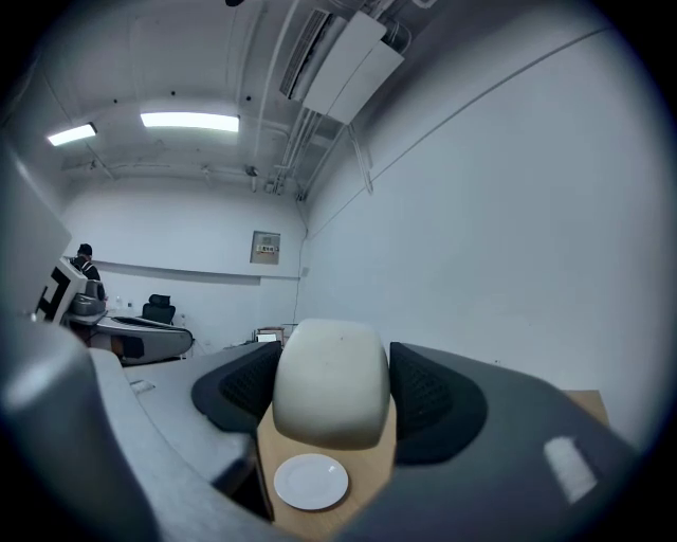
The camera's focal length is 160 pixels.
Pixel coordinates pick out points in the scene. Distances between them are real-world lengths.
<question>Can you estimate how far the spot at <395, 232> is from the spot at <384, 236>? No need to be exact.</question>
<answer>0.1 metres</answer>
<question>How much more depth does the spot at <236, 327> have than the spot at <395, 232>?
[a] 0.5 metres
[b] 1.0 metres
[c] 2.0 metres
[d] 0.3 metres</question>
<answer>[b]</answer>
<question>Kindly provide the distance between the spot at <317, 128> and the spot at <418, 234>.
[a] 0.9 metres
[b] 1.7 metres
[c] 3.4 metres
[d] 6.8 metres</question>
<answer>[b]</answer>
